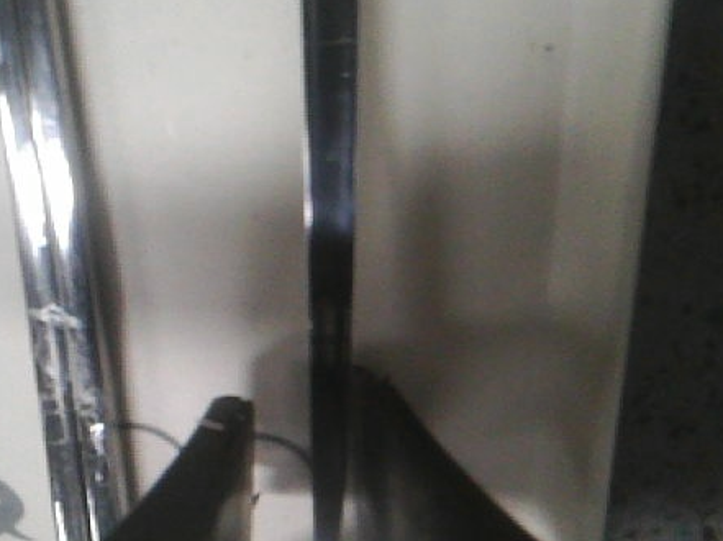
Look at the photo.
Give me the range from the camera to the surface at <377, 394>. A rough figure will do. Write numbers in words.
eleven centimetres
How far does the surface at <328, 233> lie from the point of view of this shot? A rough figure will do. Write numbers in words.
twelve centimetres
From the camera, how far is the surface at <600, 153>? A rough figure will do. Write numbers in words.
eleven centimetres
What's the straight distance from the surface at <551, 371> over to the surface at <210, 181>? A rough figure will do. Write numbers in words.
six centimetres
